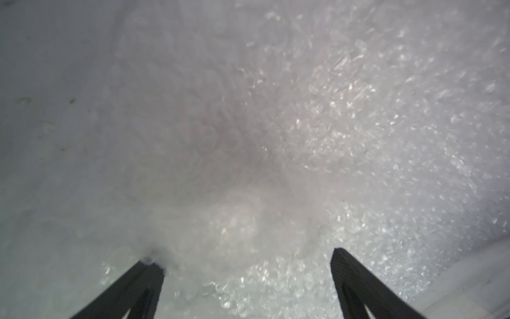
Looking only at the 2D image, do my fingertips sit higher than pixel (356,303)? Yes.
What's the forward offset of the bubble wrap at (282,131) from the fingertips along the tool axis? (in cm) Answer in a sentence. The bubble wrap is 2.7cm ahead.
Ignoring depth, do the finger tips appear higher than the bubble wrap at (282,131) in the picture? No.
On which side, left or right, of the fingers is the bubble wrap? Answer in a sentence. For the bubble wrap, it's right.
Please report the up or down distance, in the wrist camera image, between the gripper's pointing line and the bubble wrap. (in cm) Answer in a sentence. The bubble wrap is 5.7cm up.
